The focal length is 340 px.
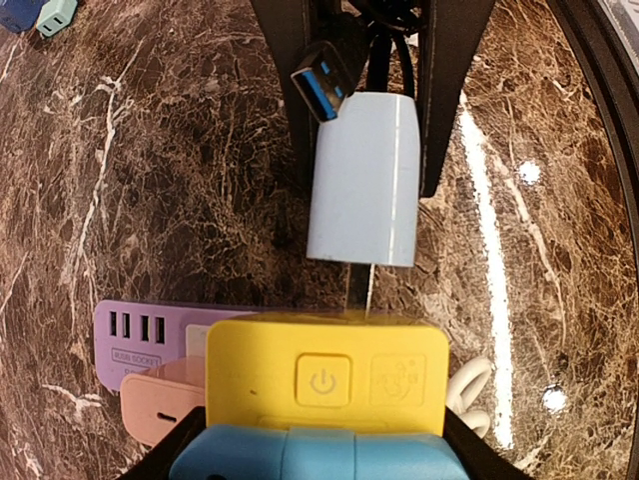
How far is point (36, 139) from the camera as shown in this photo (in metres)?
0.229

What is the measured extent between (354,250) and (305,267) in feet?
0.316

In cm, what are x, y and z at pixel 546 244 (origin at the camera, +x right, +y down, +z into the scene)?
(12.3, 0.1, 15.0)

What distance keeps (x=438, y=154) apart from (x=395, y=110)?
0.017 metres

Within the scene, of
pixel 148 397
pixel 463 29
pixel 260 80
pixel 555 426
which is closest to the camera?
pixel 463 29

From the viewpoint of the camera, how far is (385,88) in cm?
8.9

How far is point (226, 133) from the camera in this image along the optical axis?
0.190 meters

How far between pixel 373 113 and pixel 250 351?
6.3cm

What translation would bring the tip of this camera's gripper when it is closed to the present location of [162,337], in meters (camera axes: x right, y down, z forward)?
(-0.073, -0.009, 0.054)

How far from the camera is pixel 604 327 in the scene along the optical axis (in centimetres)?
13.7

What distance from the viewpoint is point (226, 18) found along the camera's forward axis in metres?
0.206

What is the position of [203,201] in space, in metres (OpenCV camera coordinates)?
(-0.061, -0.023, 0.186)

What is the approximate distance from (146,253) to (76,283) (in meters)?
0.067

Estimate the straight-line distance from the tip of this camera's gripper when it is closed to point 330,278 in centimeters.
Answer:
8.4

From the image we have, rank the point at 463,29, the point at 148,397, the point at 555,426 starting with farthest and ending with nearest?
the point at 555,426
the point at 148,397
the point at 463,29

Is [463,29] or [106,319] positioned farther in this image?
[106,319]

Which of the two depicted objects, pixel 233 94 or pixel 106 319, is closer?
pixel 106 319

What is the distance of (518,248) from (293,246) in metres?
0.117

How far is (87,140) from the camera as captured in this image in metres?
0.213

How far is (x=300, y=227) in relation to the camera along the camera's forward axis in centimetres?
17.4

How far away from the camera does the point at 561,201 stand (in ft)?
0.496

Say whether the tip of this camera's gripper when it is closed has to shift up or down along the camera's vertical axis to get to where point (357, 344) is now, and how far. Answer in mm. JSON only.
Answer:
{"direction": "up", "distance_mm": 31}

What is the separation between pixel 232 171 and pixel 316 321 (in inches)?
4.97

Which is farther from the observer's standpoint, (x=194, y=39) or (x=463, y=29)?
(x=194, y=39)

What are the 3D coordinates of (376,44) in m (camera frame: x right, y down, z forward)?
(0.020, -0.060, 0.091)

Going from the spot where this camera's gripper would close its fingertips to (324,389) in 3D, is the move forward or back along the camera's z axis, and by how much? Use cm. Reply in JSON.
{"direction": "back", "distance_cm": 1.9}

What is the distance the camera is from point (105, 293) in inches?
7.53
